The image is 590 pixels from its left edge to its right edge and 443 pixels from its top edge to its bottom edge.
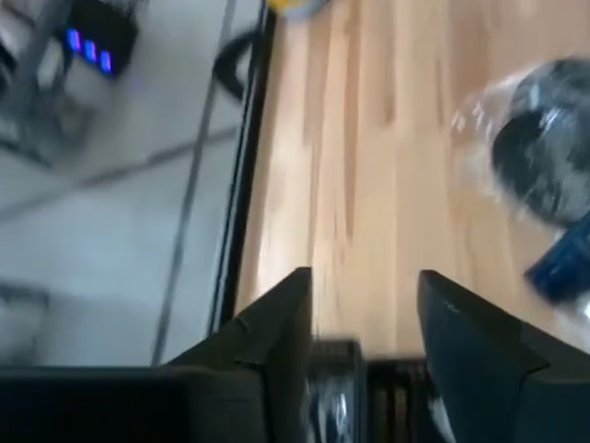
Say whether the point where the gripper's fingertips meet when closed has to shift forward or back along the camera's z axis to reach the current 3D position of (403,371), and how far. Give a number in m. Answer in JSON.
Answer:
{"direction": "forward", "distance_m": 0.141}

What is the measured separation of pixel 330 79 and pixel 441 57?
0.14 metres

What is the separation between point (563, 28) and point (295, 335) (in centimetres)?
36.9

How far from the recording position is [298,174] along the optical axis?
44.4cm

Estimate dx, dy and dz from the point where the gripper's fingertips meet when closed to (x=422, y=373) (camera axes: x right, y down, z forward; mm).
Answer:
(60, 76, 135)

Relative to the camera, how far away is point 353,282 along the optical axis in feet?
1.15

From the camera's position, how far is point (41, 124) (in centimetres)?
340.1

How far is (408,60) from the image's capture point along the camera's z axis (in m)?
0.40

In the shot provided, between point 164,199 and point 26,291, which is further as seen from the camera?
point 26,291

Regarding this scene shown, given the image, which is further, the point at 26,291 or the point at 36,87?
the point at 36,87

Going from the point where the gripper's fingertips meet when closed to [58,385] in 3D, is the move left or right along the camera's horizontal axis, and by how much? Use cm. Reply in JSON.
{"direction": "left", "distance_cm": 4.0}

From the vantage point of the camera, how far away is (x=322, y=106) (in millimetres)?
460

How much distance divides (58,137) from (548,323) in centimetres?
396.3

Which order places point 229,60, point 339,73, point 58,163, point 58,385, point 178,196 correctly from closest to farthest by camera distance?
point 58,385
point 339,73
point 229,60
point 178,196
point 58,163

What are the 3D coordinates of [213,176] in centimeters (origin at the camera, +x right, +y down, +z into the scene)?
(-42.3, -23.5, 213.9)

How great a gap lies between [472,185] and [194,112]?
238.7 cm

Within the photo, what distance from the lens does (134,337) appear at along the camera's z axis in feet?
6.72

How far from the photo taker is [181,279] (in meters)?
1.99

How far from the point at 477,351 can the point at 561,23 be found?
0.36 m

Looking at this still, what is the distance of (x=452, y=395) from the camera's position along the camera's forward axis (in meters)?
0.08

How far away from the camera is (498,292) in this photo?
0.895 ft

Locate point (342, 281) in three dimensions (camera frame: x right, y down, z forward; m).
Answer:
(0.043, 0.054, 0.358)

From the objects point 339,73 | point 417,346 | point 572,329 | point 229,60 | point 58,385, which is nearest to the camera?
point 58,385

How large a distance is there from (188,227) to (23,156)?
285.7 centimetres

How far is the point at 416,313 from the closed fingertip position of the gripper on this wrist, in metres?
0.22

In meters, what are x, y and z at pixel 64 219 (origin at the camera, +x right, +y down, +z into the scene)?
(-1.694, -0.012, 3.084)

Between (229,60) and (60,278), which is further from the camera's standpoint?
(60,278)
